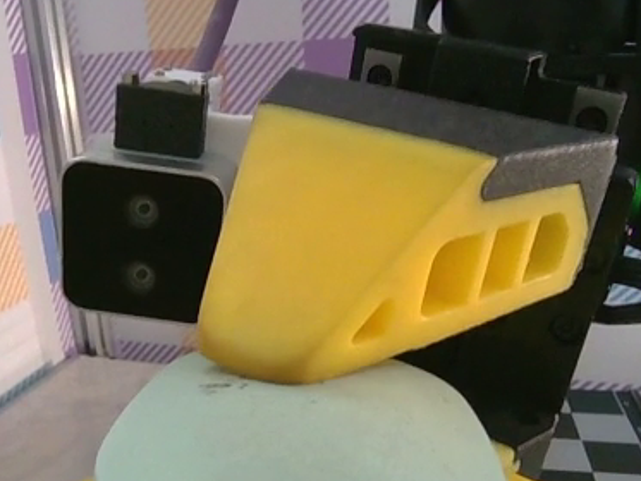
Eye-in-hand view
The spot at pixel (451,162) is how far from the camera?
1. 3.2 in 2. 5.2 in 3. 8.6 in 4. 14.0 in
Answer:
1
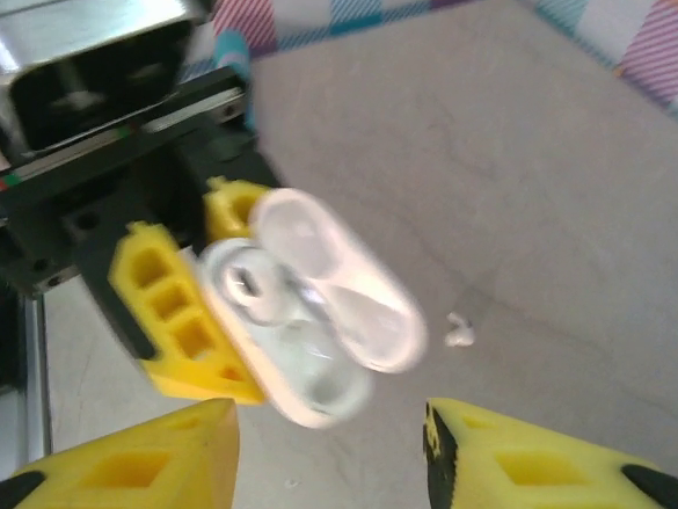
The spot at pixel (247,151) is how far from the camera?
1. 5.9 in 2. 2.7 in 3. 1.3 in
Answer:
1
